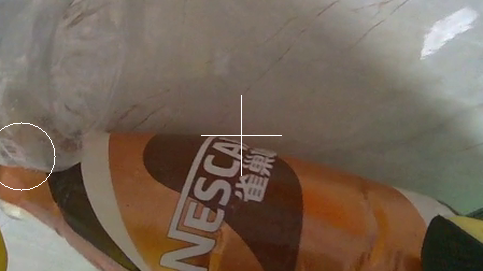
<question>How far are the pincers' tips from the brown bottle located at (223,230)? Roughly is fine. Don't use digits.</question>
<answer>Nine millimetres</answer>
